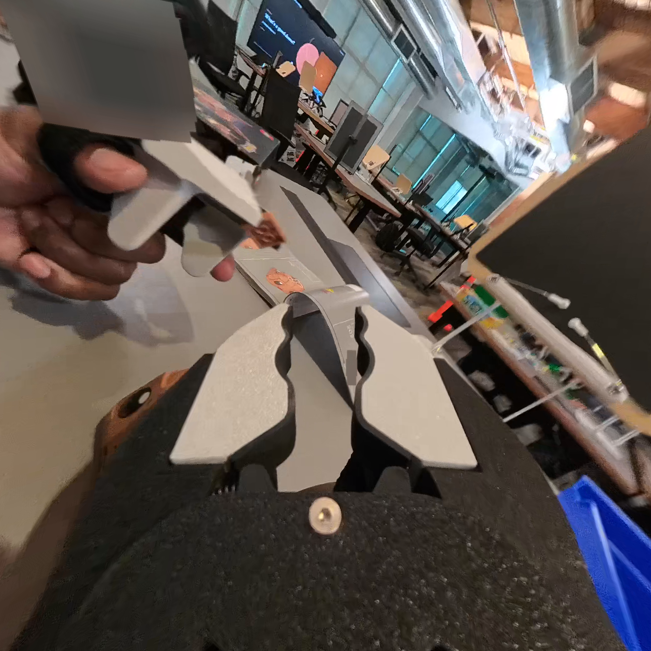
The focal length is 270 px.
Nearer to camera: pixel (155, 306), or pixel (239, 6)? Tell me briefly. Pixel (155, 306), by the look of it.
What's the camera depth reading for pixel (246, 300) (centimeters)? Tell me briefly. Around 30.6cm.
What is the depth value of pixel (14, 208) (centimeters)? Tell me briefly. Depth: 14.5cm.
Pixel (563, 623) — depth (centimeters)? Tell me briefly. It's 3.9cm away.
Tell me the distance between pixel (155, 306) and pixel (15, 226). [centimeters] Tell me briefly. Just about 9.5cm.
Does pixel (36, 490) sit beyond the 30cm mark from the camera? no
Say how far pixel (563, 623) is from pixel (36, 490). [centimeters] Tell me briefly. 19.4cm or so.
